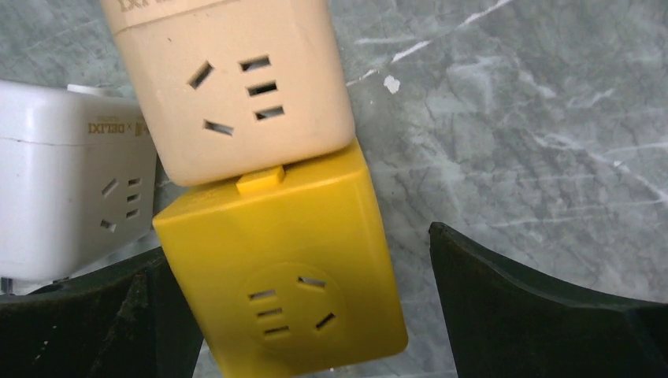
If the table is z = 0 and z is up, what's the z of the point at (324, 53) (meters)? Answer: About 0.06 m.
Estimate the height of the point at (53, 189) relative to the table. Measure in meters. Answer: About 0.06 m.
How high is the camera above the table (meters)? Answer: About 0.15 m.
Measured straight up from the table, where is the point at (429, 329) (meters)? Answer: About 0.00 m.
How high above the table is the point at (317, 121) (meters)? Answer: About 0.06 m.
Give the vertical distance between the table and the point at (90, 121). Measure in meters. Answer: About 0.05 m.
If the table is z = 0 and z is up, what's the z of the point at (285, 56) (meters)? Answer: About 0.06 m.
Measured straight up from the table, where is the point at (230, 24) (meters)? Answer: About 0.06 m.
